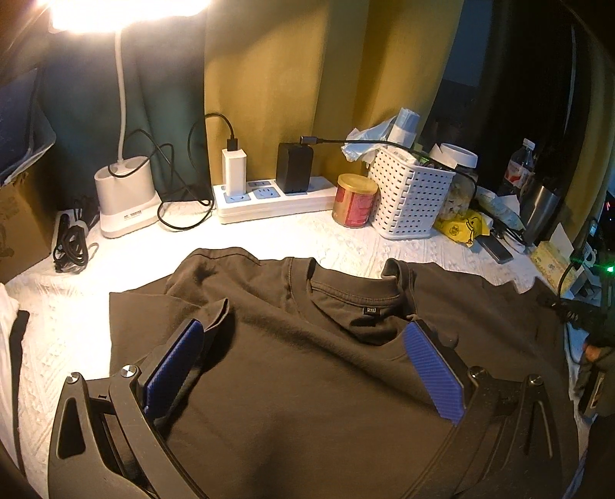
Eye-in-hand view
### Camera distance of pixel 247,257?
It's roughly 23.2 centimetres from the lens.

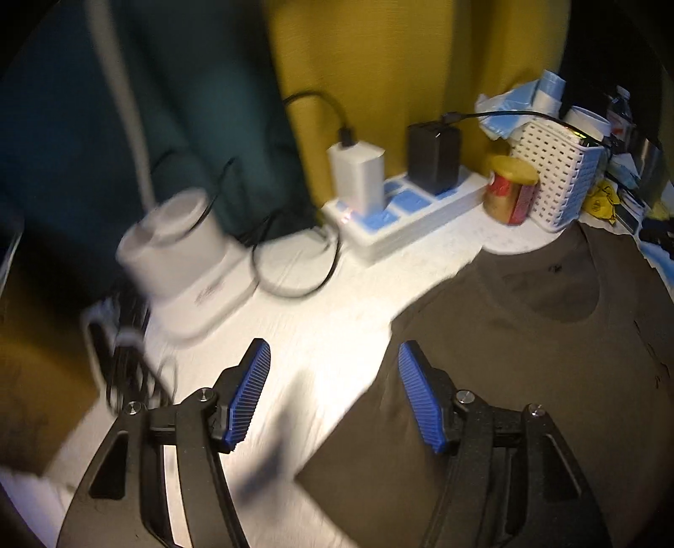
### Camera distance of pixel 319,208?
It's roughly 24.0 centimetres from the lens.

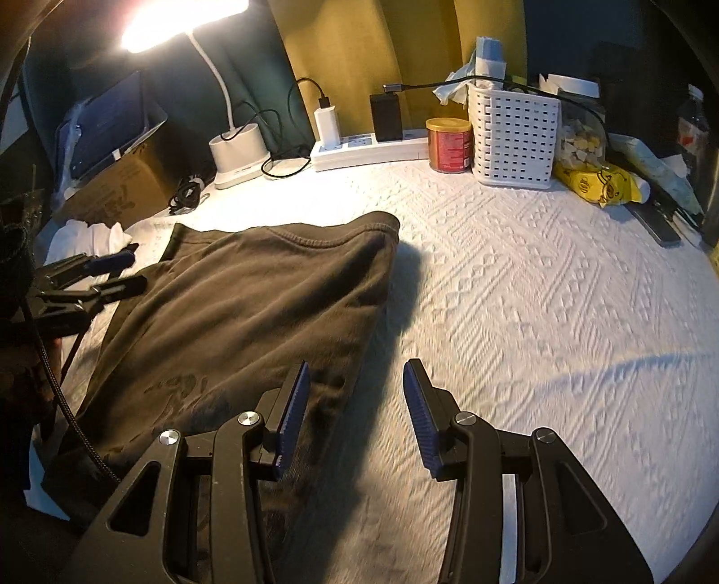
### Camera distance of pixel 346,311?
It's roughly 15.7 centimetres from the lens.

